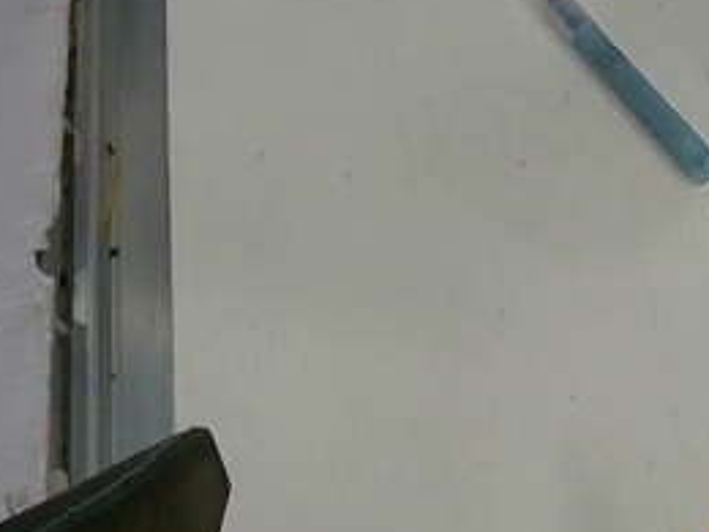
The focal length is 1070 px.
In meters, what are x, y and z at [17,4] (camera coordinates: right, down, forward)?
(-0.144, -0.113, 0.509)

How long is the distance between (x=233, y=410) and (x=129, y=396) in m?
0.043

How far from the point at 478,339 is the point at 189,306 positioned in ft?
0.353

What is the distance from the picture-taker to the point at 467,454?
34.0 centimetres

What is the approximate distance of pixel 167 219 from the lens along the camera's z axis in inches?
16.83

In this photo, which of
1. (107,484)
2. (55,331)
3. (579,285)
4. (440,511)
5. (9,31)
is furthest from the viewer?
(9,31)

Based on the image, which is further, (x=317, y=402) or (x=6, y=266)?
(x=6, y=266)

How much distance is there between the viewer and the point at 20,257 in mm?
429

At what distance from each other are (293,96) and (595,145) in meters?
0.124

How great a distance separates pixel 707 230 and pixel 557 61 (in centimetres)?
9.7

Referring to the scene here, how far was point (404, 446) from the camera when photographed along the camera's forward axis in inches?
13.70

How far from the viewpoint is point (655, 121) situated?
1.253ft

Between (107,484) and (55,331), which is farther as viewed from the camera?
(55,331)

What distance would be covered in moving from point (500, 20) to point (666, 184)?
105 mm

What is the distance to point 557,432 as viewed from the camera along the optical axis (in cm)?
33.5

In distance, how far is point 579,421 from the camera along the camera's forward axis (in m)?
0.335

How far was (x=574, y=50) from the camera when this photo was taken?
1.363 ft

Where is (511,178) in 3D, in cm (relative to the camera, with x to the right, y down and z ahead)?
(5.8, -3.2, 39.2)

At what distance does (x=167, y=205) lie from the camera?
0.431m

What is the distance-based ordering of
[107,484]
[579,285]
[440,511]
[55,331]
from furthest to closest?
[55,331], [579,285], [440,511], [107,484]

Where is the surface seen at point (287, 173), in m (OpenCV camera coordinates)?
(-0.024, -0.035, 0.420)

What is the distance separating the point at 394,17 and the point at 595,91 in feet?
0.308

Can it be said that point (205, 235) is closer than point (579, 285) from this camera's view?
No
